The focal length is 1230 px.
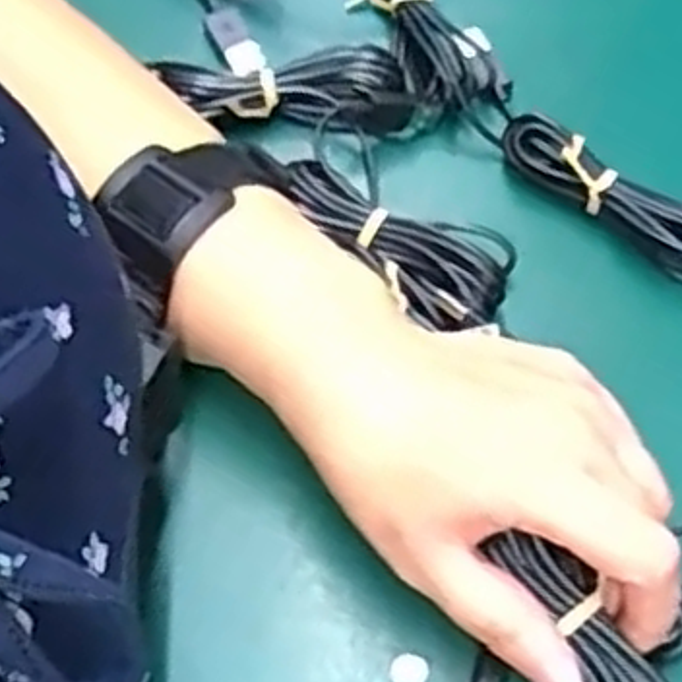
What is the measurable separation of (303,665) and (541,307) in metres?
0.153

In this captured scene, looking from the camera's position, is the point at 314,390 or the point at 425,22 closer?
the point at 314,390

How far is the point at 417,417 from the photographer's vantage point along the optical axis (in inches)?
13.63

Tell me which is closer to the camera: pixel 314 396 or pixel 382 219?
pixel 314 396

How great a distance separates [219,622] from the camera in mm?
393

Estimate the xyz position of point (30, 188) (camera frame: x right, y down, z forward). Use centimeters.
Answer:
(-6.9, -3.4, 28.4)

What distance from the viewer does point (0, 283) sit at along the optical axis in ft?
0.876

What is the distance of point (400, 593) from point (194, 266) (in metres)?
0.122

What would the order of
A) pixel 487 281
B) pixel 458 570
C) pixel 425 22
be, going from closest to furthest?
pixel 458 570, pixel 487 281, pixel 425 22

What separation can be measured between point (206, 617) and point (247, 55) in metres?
0.215

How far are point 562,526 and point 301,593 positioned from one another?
0.334 feet

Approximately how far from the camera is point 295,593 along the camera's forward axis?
15.62 inches

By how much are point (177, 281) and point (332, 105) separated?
126 mm

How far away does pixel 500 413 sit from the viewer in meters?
0.346

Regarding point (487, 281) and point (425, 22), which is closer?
point (487, 281)

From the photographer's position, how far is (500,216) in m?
0.458

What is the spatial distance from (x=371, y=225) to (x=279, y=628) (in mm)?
139

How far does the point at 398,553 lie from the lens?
13.79 inches

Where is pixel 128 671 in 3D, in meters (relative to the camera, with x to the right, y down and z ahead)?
(-0.044, 0.069, 0.273)

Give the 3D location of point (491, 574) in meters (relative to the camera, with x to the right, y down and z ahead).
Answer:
(0.042, 0.065, 0.346)

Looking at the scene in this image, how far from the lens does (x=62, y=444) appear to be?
11.08 inches

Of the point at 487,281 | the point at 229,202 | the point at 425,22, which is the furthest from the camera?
the point at 425,22

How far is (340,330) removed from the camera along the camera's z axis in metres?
0.366
